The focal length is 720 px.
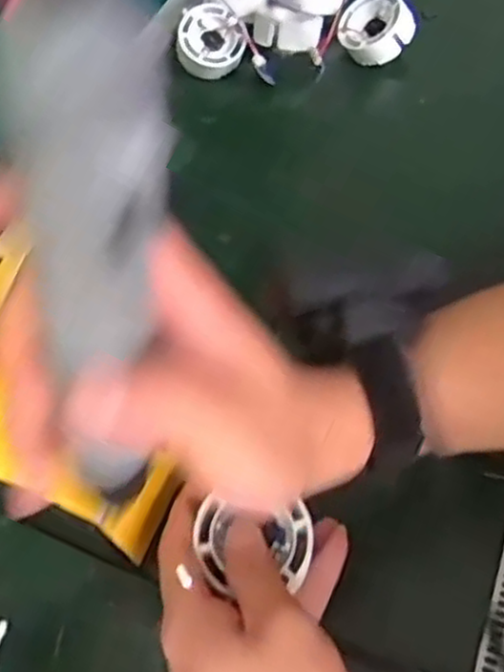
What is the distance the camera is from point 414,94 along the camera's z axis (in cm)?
55.2

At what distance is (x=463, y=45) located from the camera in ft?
1.862

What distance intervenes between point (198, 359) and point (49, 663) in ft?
0.736

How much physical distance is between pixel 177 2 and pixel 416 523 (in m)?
0.482

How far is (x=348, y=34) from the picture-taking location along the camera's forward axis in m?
0.537

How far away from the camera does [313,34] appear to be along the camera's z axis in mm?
563

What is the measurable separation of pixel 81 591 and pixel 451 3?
1.723 ft

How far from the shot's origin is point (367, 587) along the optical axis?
355 millimetres

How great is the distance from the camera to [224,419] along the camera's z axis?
0.215 metres

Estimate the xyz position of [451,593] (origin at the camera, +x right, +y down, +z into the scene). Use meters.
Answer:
(0.091, 0.114, 0.357)

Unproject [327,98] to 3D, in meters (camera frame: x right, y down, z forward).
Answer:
(0.060, -0.188, 0.547)

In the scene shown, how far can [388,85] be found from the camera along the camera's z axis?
55.2 centimetres

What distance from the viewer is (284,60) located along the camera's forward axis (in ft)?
1.778

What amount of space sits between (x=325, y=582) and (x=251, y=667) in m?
0.077

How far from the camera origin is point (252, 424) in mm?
221

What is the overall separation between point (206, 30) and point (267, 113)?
89 millimetres

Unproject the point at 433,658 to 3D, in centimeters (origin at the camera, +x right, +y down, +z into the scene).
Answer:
(7.9, 13.7, 34.4)

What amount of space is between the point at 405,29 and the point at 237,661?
443 mm
